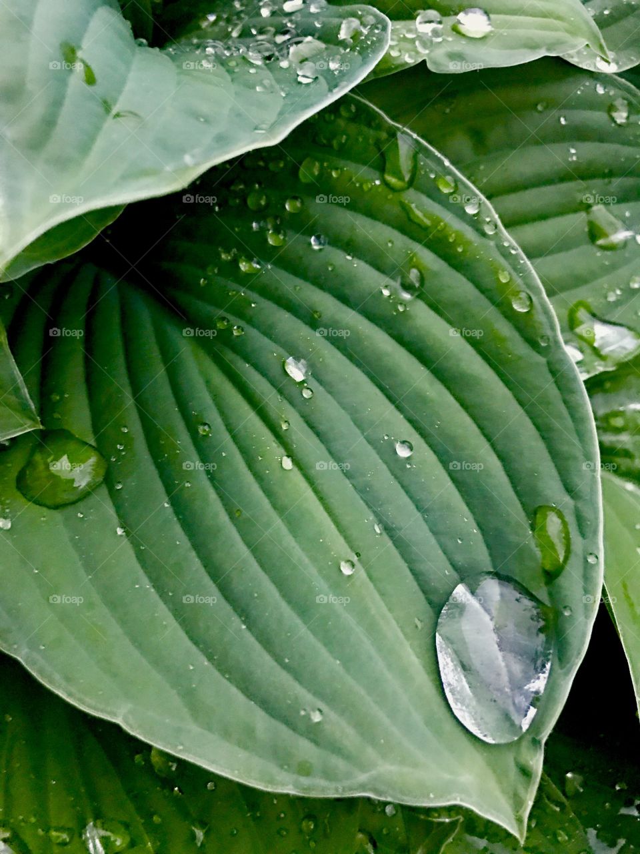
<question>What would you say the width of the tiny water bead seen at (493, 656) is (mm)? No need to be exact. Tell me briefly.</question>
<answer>Best guess: 15 millimetres.</answer>
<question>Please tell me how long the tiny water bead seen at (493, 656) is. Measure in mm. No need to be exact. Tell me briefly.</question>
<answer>Approximately 23 millimetres.</answer>
